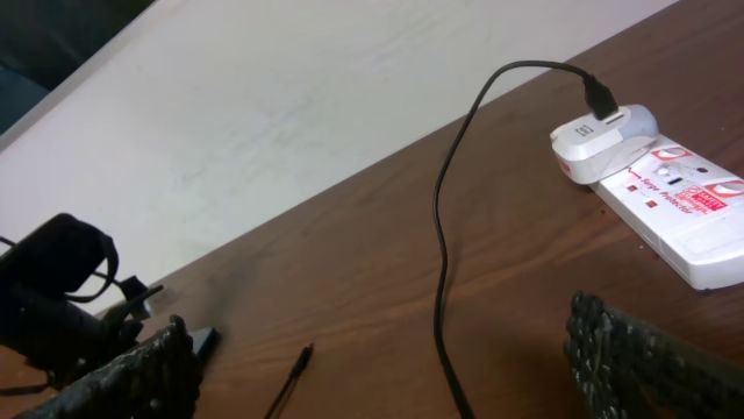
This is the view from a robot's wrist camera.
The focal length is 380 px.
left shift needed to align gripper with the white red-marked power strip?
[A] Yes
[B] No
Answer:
B
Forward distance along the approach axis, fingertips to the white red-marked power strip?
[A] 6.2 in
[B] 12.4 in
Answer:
A
